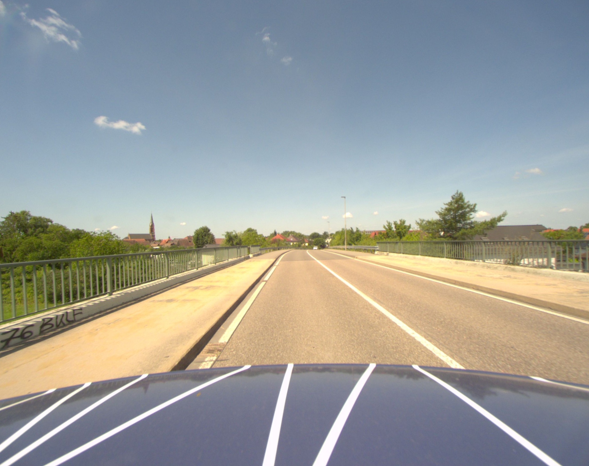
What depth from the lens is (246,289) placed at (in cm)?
786

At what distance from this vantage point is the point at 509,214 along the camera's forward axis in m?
17.1

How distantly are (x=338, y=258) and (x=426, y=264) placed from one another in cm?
884

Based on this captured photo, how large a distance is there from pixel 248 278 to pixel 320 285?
3.20 meters

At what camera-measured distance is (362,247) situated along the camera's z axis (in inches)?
1075

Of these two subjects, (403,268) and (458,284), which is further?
(403,268)

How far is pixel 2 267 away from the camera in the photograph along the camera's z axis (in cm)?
6953

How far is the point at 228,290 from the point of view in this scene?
7.61 meters

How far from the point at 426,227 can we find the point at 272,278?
1448cm

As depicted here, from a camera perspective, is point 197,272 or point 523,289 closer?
point 523,289

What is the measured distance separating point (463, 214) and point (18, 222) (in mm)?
112053

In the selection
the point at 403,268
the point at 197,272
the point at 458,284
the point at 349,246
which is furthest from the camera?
the point at 349,246

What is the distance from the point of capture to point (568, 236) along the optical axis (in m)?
66.4

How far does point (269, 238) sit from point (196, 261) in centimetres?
4180

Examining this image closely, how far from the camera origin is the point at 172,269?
8167mm

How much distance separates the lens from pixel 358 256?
2132 cm

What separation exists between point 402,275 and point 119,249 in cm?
4810

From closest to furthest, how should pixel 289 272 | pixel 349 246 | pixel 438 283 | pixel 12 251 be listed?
pixel 438 283 < pixel 289 272 < pixel 349 246 < pixel 12 251

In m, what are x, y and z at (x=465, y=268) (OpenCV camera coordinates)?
(7.51, 1.58, 10.74)

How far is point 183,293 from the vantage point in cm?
724

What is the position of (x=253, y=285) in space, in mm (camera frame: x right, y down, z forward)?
(-1492, 1865, 8550)

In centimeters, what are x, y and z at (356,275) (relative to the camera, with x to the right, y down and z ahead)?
(281, 193, 1097)
